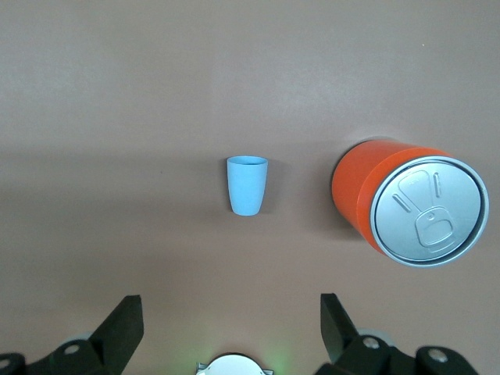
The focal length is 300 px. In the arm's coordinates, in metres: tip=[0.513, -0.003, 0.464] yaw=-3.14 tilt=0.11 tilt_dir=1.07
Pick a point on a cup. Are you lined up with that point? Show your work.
Cup: pixel (248, 185)
Where the gripper would land: (255, 175)
Gap right in the image ≈ -0.014 m
Gap up in the image ≈ -0.019 m
Image right, in the arm's axes = (cos(yaw), sin(yaw)) = (cos(-3.14), sin(-3.14)) = (-1.000, -0.002)
Image up, in the arm's axes = (-sin(yaw), cos(yaw)) = (0.002, -1.000)
Move = gap right * image right + gap up * image up = -0.014 * (-1.000, -0.002) + (-0.019) * (0.002, -1.000) = (0.014, 0.019) m
Goal = tip + move = (0.513, -0.003) + (0.014, 0.019) = (0.527, 0.016) m
Distance to move = sqrt(0.014^2 + 0.019^2) = 0.024 m
Lined up (within 0.02 m)? 0.024 >= 0.02, so no
